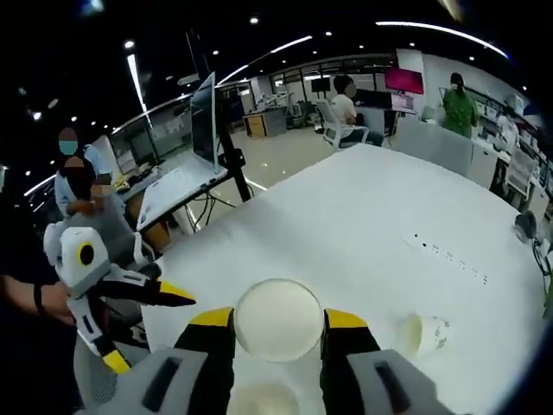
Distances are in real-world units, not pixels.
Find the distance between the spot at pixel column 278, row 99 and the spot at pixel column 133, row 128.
4.30 metres.

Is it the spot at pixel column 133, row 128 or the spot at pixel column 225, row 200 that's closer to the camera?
The spot at pixel column 225, row 200.

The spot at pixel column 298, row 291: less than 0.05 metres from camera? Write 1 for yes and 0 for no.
0

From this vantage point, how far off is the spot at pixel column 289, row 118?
4.45 metres.

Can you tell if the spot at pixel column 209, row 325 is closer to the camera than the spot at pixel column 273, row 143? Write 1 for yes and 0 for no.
1

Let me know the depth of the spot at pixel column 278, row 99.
4.24 metres.

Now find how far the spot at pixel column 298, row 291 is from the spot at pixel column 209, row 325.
0.05 metres.

